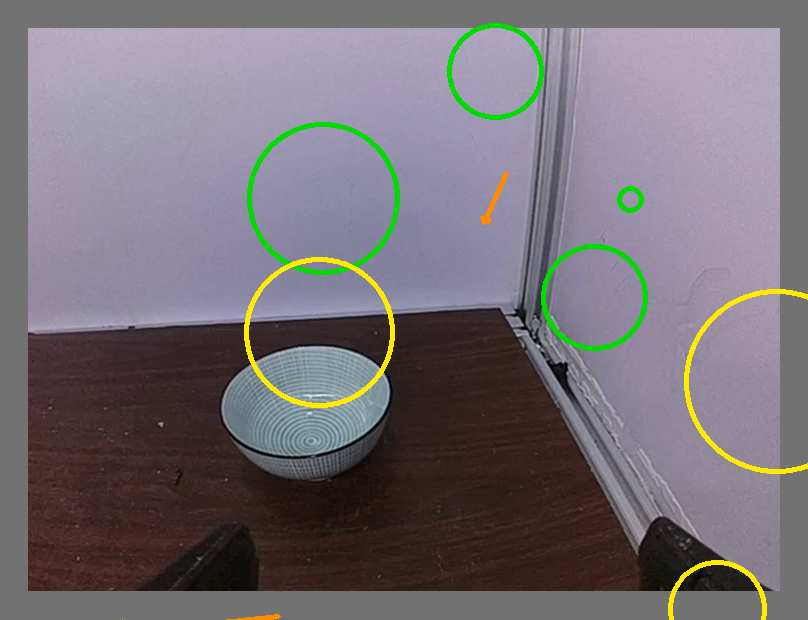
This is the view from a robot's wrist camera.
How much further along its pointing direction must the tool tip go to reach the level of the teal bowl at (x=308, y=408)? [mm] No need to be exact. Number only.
196
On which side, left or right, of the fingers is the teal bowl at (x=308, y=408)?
left
